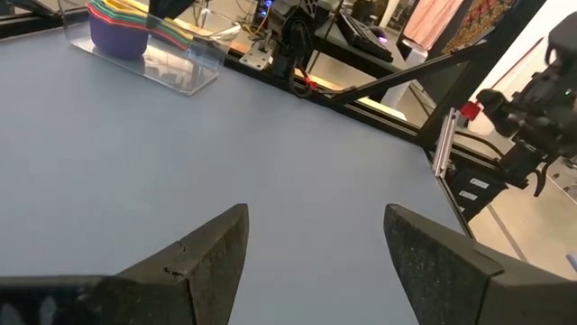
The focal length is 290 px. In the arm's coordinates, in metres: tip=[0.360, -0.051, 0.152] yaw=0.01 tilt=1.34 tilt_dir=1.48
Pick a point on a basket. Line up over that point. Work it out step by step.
Basket: at (171, 62)
Going straight down, the gripper lands: below the image
Offset right in the image ≈ -0.167 m
Offset up in the image ≈ 0.394 m
Image right, in the arm's axes = (cos(yaw), sin(yaw)) = (cos(0.01), sin(0.01)) = (1.000, 0.010)
Image up, in the arm's axes = (-sin(yaw), cos(yaw)) = (-0.010, 1.000)
Move = offset right × image right + offset up × image up = -0.167 × (1.000, 0.010) + 0.394 × (-0.010, 1.000) = (-0.171, 0.392) m
Goal = tip + move = (0.360, -0.051) + (-0.171, 0.392) = (0.189, 0.341) m
Distance to move = √((-0.171)² + 0.392²) = 0.428 m
Lined up before the move (within 0.02 m)? 0.428 ≥ 0.02, so no
